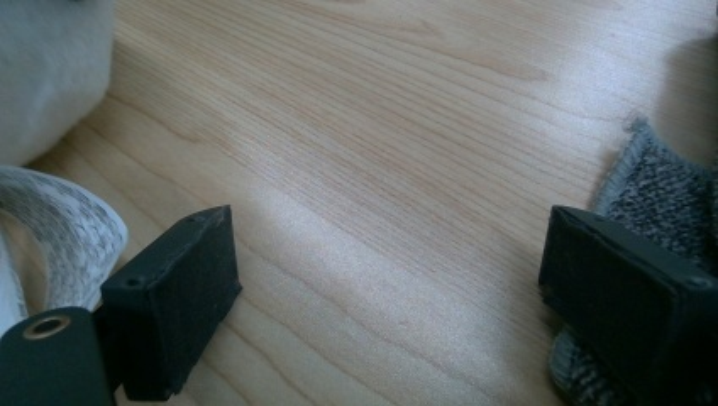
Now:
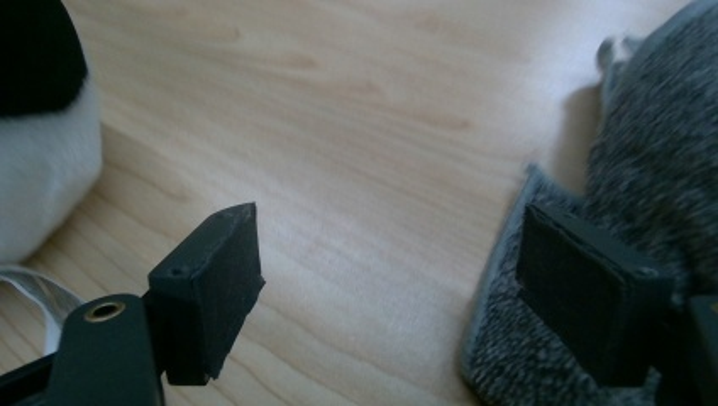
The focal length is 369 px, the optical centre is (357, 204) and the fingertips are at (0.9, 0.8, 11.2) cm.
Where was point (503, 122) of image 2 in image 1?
[591, 76]
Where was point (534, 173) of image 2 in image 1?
[639, 133]
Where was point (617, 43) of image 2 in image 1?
out of view
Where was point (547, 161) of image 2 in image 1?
[654, 122]
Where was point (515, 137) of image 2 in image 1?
[608, 94]
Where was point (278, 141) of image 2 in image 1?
[314, 81]
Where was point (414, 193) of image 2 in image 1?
[482, 150]
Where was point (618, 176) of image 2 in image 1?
out of view
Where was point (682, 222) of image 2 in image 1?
out of view
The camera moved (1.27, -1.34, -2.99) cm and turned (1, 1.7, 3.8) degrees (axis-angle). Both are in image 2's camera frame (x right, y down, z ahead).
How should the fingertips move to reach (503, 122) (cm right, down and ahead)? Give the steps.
Match in image 1: (591, 76)
Lens distortion: small
Corrected for the turn = (591, 76) rotated by (-1, -1.7, -3.8) degrees = (566, 71)
Disparity in x = 566 - 503 = 63 px
Pixels from centre = 566 - 357 = 209 px
Depth = (focal length * move right - pixels from centre * move ahead) / disparity = (369 * 1.27 - 209 * (-2.99)) / 63 = (468.63 - (-624.91)) / 63 = 1093.54 / 63 = 17.4 cm
Right of the camera = (x - centre x) * depth / focal length = (503 - 357) * 17.4 / 369 = 6.9 cm
Down from the camera = (y - centre y) * depth / focal length = (122 - 204) * 17.4 / 369 = -3.9 cm
From the fingertips = (right, down, depth) - fingertips = (6.9, -3.9, 17.4) - (0.9, 0.8, 11.2) = (6.0, -4.7, 6.2) cm
Between the fingers? no
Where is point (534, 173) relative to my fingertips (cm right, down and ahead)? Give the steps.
Match in image 1: (639, 133)
Lens distortion: small
Corrected for the turn = (639, 133) rotated by (-1, -1.7, -3.8) degrees = (616, 123)
Disparity in x = 616 - 534 = 82 px
Pixels from centre = 616 - 357 = 259 px
Depth = (focal length * move right - pixels from centre * move ahead) / disparity = (369 * 1.27 - 259 * (-2.99)) / 82 = (468.63 - (-774.41)) / 82 = 1243.04 / 82 = 15.2 cm
Right of the camera = (x - centre x) * depth / focal length = (534 - 357) * 15.2 / 369 = 7.3 cm
Down from the camera = (y - centre y) * depth / focal length = (173 - 204) * 15.2 / 369 = -1.3 cm
From the fingertips = (right, down, depth) - fingertips = (7.3, -1.3, 15.2) - (0.9, 0.8, 11.2) = (6.4, -2.1, 4.0) cm
Between the fingers? no
